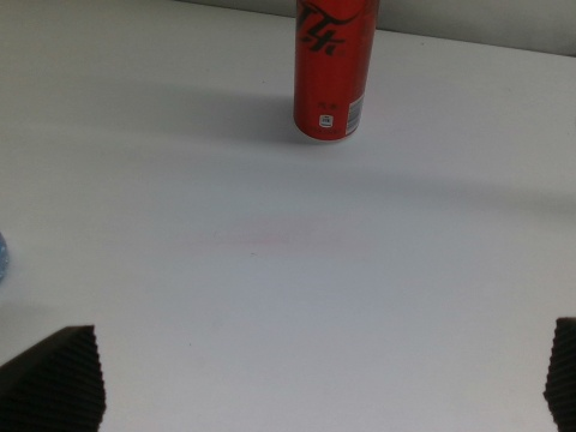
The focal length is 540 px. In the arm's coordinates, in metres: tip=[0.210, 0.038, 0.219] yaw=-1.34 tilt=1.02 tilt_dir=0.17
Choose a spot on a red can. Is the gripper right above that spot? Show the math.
Red can: pixel (335, 22)
Where the gripper would land: below the picture
Offset right in the picture ~ 0.022 m
Offset up in the picture ~ 0.271 m
Picture right, in the arm's axes = (cos(yaw), sin(yaw)) = (cos(-1.34), sin(-1.34)) = (0.229, -0.973)
Picture up, in the arm's axes = (-sin(yaw), cos(yaw)) = (0.973, 0.229)
Move = offset right * picture right + offset up * picture up = 0.022 * (0.229, -0.973) + 0.271 * (0.973, 0.229) = (0.269, 0.041) m
Goal = tip + move = (0.210, 0.038) + (0.269, 0.041) = (0.479, 0.079) m
Length of the move = sqrt(0.269**2 + 0.041**2) = 0.272 m
Lined up (within 0.02 m)? 0.272 >= 0.02, so no
